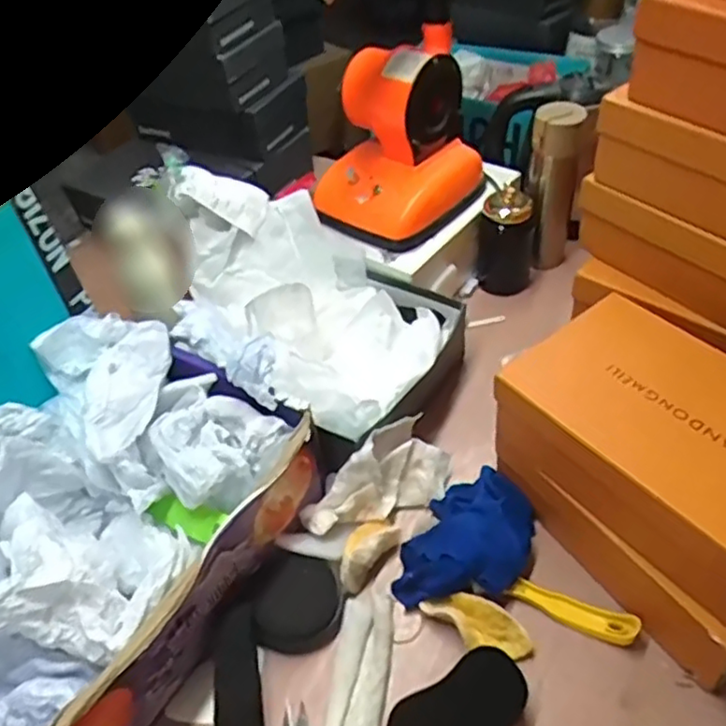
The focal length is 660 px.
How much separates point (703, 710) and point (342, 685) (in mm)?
313

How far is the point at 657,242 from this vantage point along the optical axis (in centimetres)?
64.5

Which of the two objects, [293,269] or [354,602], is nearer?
[354,602]

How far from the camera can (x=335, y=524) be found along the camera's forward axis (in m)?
0.700

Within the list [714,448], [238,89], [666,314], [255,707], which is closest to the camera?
[714,448]

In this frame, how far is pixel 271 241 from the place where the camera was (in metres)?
0.881

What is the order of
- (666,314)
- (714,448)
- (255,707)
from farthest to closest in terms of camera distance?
(666,314) → (255,707) → (714,448)

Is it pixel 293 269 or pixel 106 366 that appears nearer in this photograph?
pixel 106 366

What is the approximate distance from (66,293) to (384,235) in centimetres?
38.6

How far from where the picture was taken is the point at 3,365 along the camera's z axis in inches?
25.53

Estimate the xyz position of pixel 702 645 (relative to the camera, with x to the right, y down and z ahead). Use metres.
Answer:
(0.281, 0.234, 0.549)

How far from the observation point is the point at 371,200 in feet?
2.864

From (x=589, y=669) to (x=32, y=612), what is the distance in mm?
482

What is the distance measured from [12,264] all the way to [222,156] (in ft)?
1.855

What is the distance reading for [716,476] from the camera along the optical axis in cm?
54.4

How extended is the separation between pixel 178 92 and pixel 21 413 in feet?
2.074

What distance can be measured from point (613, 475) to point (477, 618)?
194mm

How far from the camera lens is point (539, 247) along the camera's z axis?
0.981 metres

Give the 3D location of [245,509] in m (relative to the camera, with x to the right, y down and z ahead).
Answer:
(-0.108, 0.135, 0.610)

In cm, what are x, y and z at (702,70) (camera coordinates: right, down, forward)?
(27.0, -23.2, 52.7)

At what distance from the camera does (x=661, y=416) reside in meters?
0.570

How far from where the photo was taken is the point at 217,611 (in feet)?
2.069

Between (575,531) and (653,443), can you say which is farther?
(575,531)
